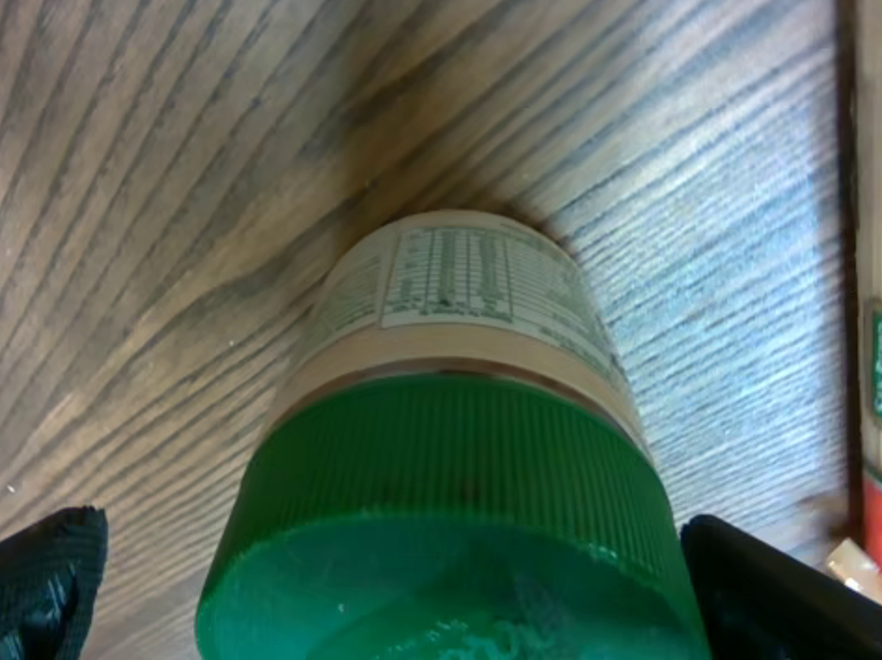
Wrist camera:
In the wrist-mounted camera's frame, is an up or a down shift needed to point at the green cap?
up

